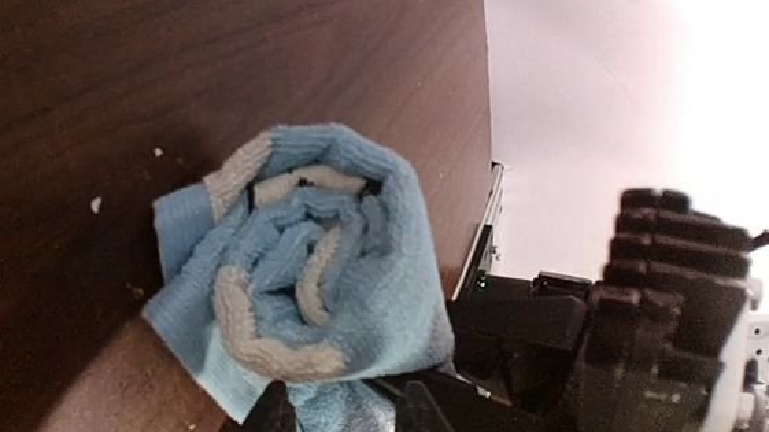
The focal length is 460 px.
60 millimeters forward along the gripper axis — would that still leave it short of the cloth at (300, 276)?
No.
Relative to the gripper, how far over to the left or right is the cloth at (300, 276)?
Left by 0.4 inches.
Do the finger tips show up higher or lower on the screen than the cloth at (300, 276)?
Lower.
